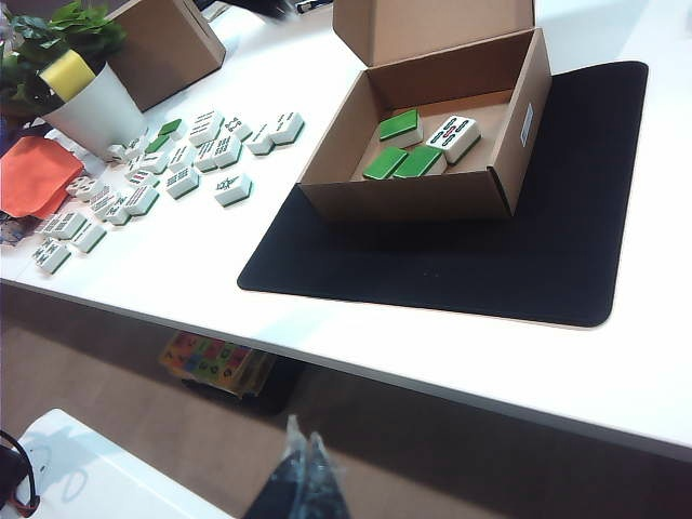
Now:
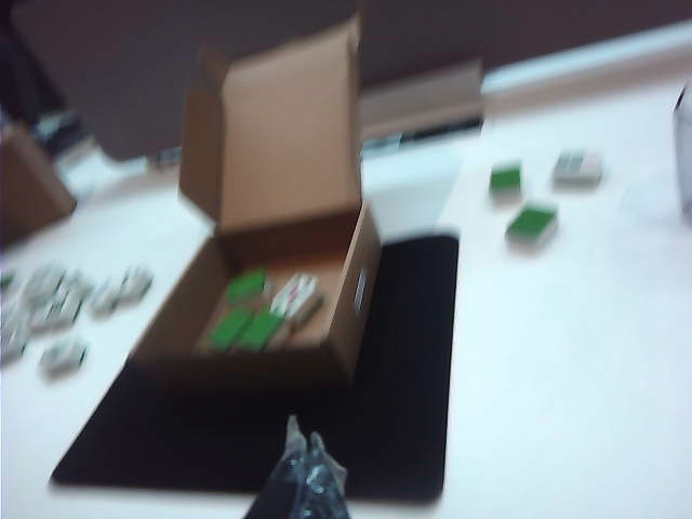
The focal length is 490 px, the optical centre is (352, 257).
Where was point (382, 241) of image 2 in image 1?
[550, 75]
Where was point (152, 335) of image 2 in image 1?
[316, 166]
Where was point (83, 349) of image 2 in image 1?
[250, 183]
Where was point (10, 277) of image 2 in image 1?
[177, 124]
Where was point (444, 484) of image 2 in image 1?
[613, 308]
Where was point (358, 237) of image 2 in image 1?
[530, 64]
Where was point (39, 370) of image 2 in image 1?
[213, 201]
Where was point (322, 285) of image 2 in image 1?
[480, 124]
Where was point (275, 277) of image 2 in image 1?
[427, 117]
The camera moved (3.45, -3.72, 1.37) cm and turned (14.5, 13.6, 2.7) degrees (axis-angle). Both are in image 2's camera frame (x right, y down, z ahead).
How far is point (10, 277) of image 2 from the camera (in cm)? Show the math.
In image 1: (177, 124)
Lens distortion: small
With the camera's turn undone = (177, 124) rotated by (-14.5, -13.6, -2.7) degrees = (36, 255)
Parallax in x = 36 − 10 = 26 px
Pixels from centre = 36 − 352 = -316 px
Depth = (focal length × move right − pixels from centre × move ahead) / parallax = (490 × 3.45 − (-316) × 1.37) / 26 = (1690.5 − (-432.92)) / 26 = 2123.42 / 26 = 81.7 cm
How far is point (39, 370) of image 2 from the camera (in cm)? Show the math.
In image 1: (213, 201)
Lens distortion: small
With the camera's turn undone = (213, 201) rotated by (-14.5, -13.6, -2.7) degrees = (74, 337)
Parallax in x = 74 − 39 = 35 px
Pixels from centre = 74 − 352 = -278 px
Depth = (focal length × move right − pixels from centre × move ahead) / parallax = (490 × 3.45 − (-278) × 1.37) / 35 = (1690.5 − (-380.86)) / 35 = 2071.36 / 35 = 59.2 cm
